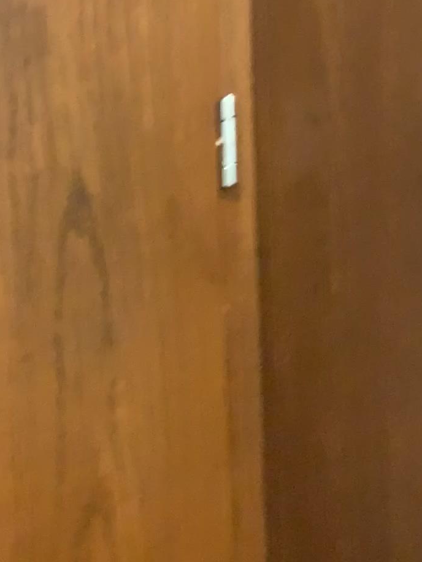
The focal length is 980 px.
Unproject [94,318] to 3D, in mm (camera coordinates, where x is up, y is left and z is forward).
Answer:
(-37, 112, 939)

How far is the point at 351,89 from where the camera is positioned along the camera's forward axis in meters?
0.86

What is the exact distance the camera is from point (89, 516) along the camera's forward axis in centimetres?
97

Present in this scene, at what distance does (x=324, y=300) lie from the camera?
37.3 inches

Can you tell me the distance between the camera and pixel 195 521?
3.36ft

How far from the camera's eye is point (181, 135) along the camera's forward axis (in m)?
0.96

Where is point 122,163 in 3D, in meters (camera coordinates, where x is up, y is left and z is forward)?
(0.11, 0.08, 0.93)

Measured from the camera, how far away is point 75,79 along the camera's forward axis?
35.4 inches

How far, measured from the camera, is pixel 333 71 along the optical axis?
2.85ft

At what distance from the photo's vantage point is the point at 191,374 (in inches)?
39.1

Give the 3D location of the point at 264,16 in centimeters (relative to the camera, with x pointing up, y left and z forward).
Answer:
(25, -5, 92)

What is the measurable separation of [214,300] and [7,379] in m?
0.23

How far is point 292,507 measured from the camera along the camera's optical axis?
39.4 inches
